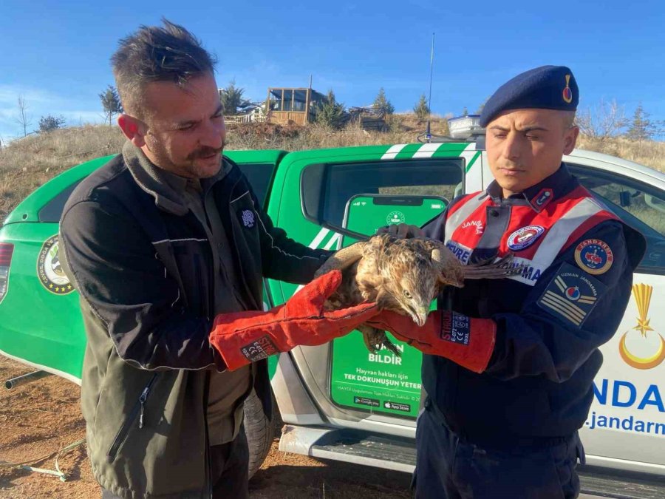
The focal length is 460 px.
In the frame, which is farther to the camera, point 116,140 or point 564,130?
point 116,140

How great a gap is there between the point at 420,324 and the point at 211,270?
89 cm

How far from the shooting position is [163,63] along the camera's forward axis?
171cm

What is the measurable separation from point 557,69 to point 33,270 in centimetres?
352

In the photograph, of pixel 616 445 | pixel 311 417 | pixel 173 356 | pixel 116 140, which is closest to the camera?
pixel 173 356

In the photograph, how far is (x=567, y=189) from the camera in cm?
179

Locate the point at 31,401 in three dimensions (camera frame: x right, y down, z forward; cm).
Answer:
(-302, 153, 457)

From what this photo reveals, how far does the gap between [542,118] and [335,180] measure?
190 cm

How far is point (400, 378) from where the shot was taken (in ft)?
9.75

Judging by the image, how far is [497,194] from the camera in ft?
6.59

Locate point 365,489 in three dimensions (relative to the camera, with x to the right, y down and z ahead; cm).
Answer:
(25, 181, 344)

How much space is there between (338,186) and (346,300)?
1623 millimetres

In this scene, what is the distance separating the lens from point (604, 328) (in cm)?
159

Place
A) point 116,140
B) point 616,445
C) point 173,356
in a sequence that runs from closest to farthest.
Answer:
point 173,356 → point 616,445 → point 116,140

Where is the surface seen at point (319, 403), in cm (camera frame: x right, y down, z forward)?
(-9, 107, 316)

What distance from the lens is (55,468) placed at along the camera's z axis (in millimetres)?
3479

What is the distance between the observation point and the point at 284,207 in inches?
133

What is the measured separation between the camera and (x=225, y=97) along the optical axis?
32.5 metres

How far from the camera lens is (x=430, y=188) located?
376 centimetres

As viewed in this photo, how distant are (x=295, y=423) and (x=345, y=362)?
62 cm

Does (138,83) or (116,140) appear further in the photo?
(116,140)

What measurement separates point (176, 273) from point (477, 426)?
134cm

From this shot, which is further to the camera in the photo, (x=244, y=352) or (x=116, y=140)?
(x=116, y=140)
